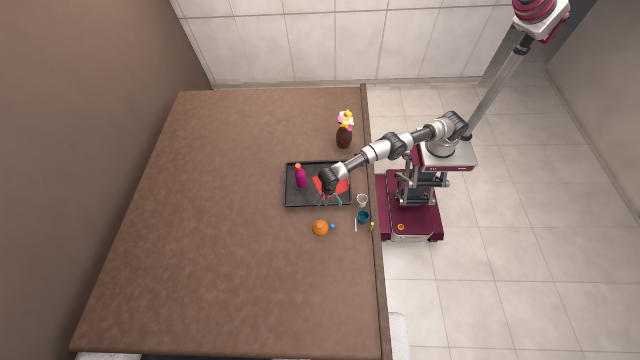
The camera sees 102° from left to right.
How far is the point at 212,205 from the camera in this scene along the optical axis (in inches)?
65.49

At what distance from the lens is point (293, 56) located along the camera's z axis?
2.944m

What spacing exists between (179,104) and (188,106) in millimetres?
88

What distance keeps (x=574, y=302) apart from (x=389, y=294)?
54.15 inches

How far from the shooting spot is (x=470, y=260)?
84.97 inches

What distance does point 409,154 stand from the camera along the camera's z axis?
5.520 ft

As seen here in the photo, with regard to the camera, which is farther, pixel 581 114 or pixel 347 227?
pixel 581 114

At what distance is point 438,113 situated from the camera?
9.835 ft

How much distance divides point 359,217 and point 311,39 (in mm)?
2126

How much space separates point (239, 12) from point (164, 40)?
0.751 metres

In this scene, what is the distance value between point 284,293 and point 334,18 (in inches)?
99.54

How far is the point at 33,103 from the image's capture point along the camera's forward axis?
135.0 cm

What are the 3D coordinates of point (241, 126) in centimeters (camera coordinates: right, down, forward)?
(-60.2, -41.0, 199.7)

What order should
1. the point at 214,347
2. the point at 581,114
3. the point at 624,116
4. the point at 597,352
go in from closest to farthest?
the point at 214,347 < the point at 597,352 < the point at 624,116 < the point at 581,114

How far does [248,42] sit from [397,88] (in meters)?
1.823

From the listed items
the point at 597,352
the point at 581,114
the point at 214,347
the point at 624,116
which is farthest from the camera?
the point at 581,114

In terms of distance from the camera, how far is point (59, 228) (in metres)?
1.474

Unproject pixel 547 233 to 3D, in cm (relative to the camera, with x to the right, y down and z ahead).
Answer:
(195.6, 46.0, 223.9)

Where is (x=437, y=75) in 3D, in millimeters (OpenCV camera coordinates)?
(1405, -1250, 3113)

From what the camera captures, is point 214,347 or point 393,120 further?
point 393,120

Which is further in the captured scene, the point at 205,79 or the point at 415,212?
the point at 205,79

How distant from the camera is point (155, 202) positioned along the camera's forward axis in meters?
1.696

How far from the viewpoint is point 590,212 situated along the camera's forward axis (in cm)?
231.3
